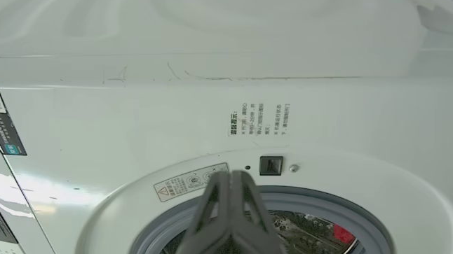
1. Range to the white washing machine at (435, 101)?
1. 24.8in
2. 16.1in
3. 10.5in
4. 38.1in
3.
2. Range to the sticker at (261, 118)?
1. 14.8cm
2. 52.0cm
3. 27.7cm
3.
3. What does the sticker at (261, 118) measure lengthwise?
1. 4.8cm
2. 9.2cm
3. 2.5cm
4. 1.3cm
1.
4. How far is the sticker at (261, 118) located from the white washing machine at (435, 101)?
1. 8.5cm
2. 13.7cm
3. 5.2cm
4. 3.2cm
2.
